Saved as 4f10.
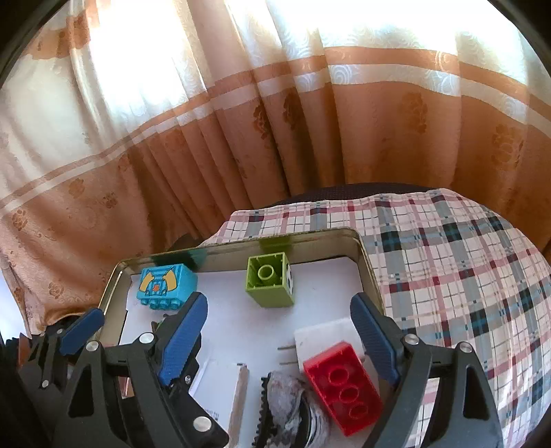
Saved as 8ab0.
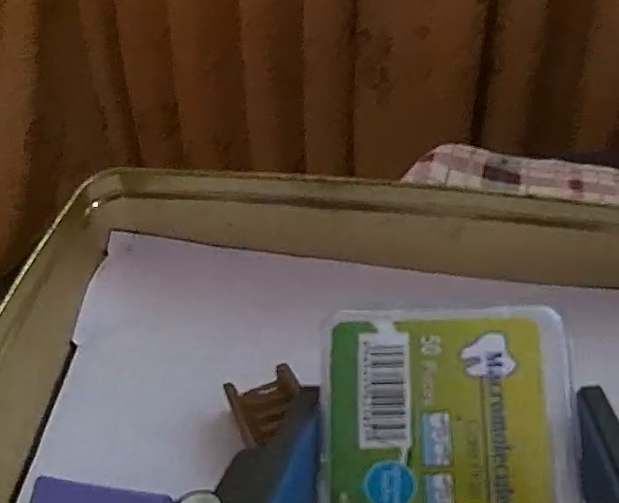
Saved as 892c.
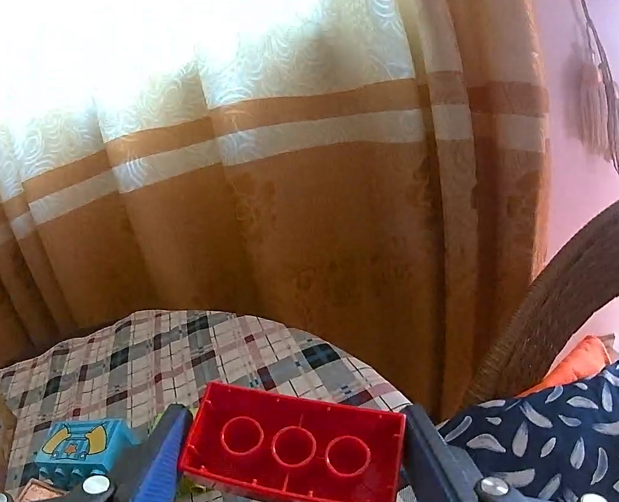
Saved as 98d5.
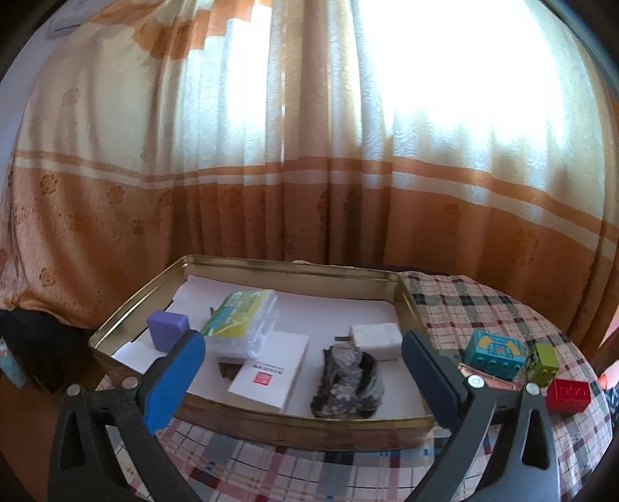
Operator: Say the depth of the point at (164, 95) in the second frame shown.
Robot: 85.2 centimeters
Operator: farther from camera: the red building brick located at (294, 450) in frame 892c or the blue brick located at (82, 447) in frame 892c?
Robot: The blue brick
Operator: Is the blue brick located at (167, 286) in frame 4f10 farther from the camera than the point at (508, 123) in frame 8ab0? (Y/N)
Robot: N
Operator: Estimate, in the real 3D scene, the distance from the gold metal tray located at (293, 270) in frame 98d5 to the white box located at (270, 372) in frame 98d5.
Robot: 15.3 centimeters
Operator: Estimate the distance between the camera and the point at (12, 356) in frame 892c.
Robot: 49.5 centimeters
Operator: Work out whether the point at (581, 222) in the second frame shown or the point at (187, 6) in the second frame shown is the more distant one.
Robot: The point at (187, 6) in the second frame shown
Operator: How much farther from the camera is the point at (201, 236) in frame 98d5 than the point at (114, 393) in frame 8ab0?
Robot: 85.0 centimeters
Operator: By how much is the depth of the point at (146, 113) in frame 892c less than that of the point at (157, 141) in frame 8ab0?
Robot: 55.1 centimeters
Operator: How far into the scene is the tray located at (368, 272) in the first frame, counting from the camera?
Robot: 14.8 centimeters
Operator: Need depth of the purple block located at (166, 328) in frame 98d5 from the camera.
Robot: 18.0 centimeters
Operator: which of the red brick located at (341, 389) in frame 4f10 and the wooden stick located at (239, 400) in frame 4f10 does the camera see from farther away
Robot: The wooden stick
